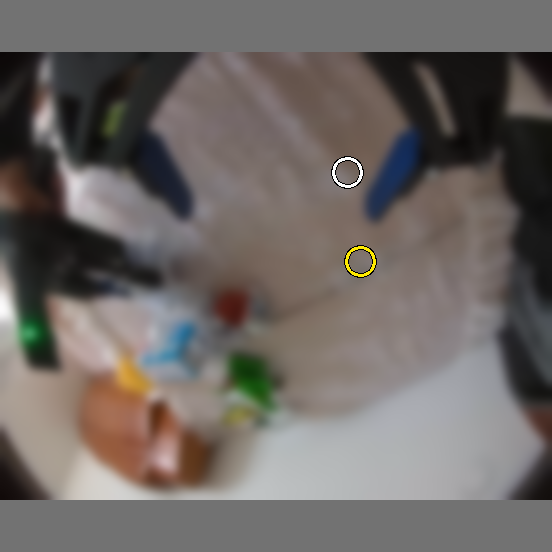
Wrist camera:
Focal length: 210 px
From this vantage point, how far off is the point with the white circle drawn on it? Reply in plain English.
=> The camera depth at the point with the white circle drawn on it is 166 millimeters.
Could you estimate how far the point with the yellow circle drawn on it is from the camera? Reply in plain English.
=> The z-distance from the camera to the point with the yellow circle drawn on it is 203 millimeters.
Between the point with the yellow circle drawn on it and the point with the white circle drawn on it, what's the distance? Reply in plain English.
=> The point with the yellow circle drawn on it and the point with the white circle drawn on it sit about 88 millimeters from each other.
